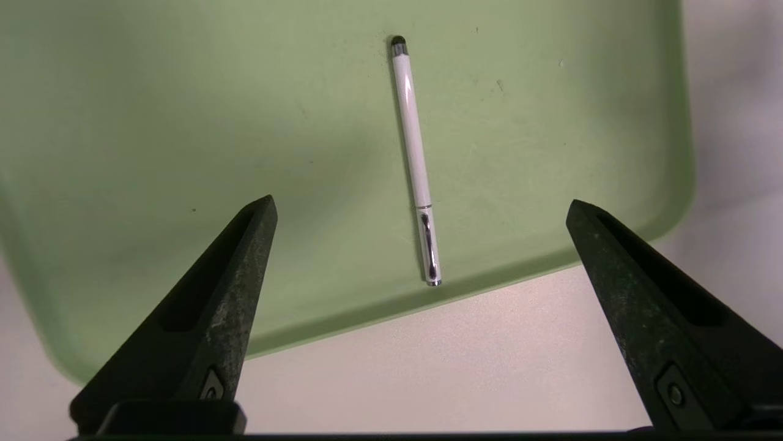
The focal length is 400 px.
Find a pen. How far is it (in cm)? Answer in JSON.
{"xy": [414, 161], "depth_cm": 22.0}
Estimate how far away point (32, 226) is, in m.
0.202
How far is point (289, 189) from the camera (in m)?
0.219
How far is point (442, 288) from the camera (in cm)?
24.0
